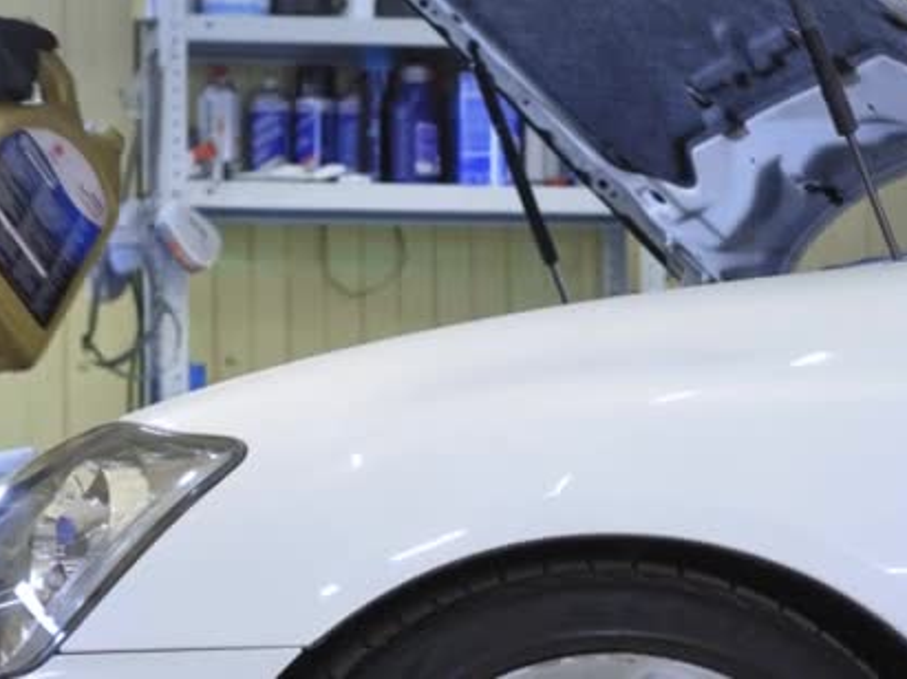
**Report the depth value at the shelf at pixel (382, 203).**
Approximately 3.546 m.

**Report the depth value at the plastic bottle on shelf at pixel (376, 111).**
Approximately 3.677 m.

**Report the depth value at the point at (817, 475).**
Approximately 1.886 m.

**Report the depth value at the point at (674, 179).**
Approximately 2.714 m.

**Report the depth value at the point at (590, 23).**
Approximately 2.624 m.

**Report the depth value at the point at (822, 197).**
Approximately 2.681 m.

